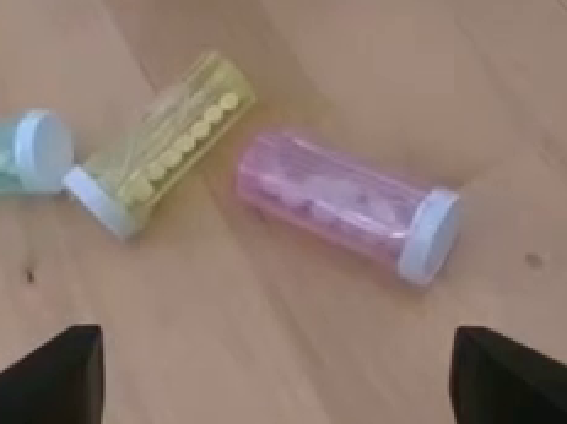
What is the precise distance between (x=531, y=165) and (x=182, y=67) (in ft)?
0.387

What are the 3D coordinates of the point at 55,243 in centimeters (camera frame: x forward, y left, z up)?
(25.7, 7.5, -1.1)

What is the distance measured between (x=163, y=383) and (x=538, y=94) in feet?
0.462

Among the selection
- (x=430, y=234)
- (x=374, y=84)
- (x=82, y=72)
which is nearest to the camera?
(x=430, y=234)

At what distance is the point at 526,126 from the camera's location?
0.241m

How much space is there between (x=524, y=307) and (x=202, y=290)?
0.092 metres

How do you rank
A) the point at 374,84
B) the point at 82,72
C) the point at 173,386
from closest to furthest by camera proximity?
the point at 173,386
the point at 374,84
the point at 82,72

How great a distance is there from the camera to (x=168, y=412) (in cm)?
22.9

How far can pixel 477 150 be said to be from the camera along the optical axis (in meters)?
0.241

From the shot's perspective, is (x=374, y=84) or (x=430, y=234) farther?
(x=374, y=84)

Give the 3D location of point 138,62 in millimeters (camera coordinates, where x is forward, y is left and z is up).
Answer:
(277, 51, 52)

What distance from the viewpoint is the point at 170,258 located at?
247mm

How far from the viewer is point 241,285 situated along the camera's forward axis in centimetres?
23.9

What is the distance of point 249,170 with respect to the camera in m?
0.236

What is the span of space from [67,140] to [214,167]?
0.050m

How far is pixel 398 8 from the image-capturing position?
26.4cm

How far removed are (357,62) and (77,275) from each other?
113 mm

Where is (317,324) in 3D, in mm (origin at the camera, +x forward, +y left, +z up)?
(230, -9, -32)

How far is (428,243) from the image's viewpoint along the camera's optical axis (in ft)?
0.689

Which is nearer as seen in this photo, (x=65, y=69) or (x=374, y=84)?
(x=374, y=84)

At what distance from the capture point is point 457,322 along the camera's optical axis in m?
0.223

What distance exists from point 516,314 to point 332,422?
58 mm

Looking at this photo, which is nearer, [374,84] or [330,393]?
[330,393]
